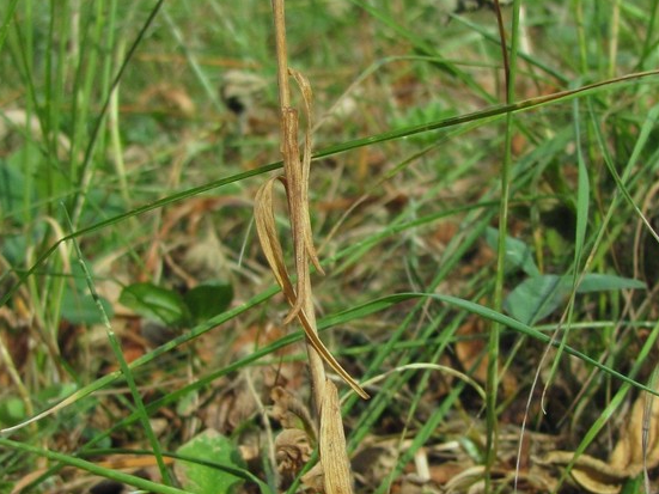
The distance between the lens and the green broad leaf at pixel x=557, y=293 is 0.355 m.
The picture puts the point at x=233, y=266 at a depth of 0.442 m.
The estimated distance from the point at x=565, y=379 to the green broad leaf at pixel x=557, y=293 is 0.034 m.
